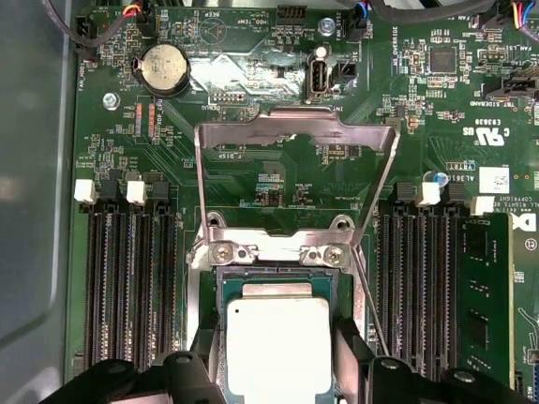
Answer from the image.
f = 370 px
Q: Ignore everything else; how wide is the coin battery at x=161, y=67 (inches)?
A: 0.9 in
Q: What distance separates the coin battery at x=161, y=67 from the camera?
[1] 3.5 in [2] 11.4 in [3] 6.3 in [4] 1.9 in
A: 3
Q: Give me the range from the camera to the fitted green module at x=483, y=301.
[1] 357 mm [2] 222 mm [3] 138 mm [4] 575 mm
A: 3
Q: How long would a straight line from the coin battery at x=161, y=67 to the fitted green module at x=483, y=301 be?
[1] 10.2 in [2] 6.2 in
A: 2
